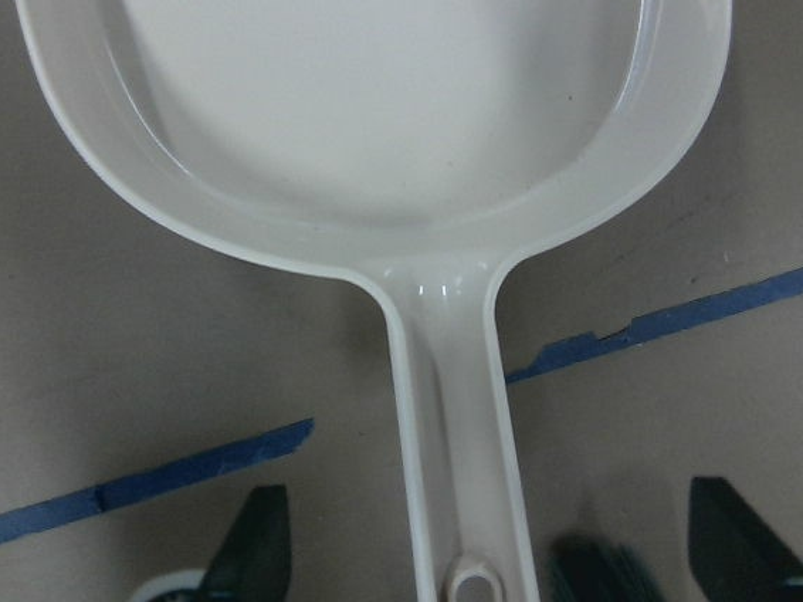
the pan handle at (464, 496) forward offset from the jaw tips along the approach axis: 12 millimetres.
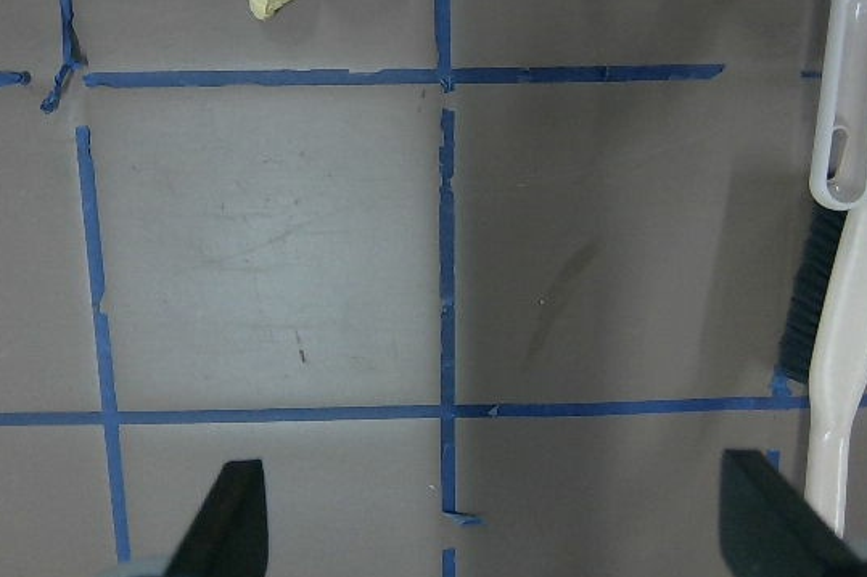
the brush handle at (864, 270) forward offset from the jaw tips along the approach axis: 306 millimetres.
